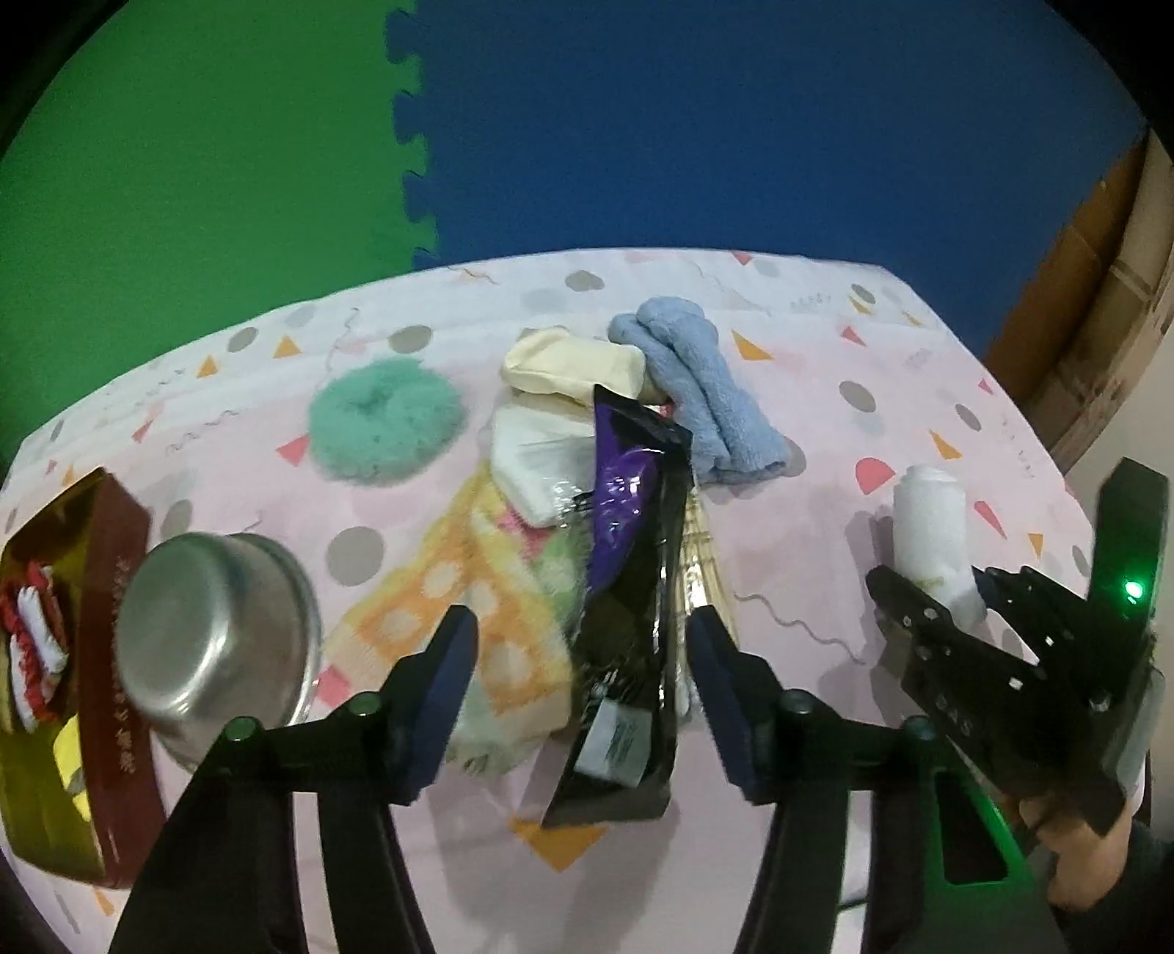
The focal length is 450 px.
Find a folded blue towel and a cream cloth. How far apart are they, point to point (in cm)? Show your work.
Folded blue towel: at (698, 390), depth ≈ 21.1 cm
Cream cloth: at (573, 364), depth ≈ 19.3 cm
Gap across the image ≈ 6.1 cm
Depth gap = 21.1 - 19.3 = 1.8 cm
Distance = sqrt(gap across the image^2 + depth gap^2) = sqrt(6.1^2 + 1.8^2) = 6.4 cm
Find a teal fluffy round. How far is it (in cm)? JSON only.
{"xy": [386, 419], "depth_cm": 20.7}
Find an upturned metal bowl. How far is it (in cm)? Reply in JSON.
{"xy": [213, 639], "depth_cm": 12.4}
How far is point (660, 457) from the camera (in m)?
0.157
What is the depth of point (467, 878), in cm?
11.9
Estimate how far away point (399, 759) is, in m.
0.064
